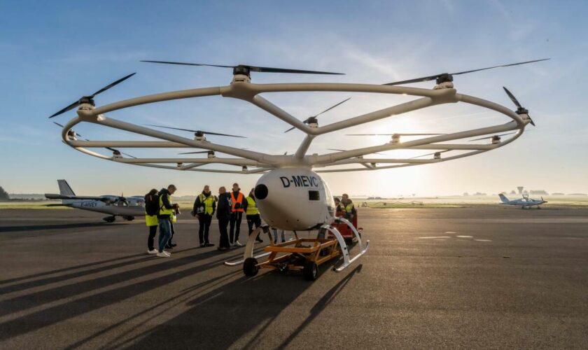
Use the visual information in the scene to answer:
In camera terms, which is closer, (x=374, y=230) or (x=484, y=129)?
(x=484, y=129)

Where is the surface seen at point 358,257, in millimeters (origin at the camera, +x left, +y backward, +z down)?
(-1812, -8555, 2327)

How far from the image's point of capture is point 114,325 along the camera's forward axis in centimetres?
415

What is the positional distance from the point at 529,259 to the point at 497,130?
14.3ft

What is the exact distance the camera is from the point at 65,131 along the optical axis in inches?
284

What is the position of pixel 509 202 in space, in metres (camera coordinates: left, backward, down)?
(-41.75, -58.66, 5.36)

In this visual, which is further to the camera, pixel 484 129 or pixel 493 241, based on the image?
pixel 493 241

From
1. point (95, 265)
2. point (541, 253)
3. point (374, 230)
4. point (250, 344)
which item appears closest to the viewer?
point (250, 344)

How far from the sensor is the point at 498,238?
44.0 ft

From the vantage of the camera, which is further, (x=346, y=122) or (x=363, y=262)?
(x=363, y=262)

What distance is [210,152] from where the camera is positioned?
1011 centimetres

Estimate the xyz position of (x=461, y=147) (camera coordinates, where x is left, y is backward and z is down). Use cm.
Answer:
(-499, -901, -82)

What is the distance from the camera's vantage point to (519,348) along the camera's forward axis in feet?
11.3

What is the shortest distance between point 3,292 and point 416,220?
24.6 meters

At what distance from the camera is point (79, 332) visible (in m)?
3.94

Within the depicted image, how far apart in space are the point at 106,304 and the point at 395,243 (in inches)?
394

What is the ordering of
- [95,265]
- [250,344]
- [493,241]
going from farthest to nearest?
[493,241], [95,265], [250,344]

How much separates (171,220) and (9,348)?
7.19 meters

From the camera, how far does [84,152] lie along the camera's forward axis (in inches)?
351

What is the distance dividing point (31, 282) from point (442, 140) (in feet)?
32.1

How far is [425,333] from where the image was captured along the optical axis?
3.87m

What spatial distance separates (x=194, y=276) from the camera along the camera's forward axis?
696 cm

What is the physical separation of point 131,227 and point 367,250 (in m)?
16.3
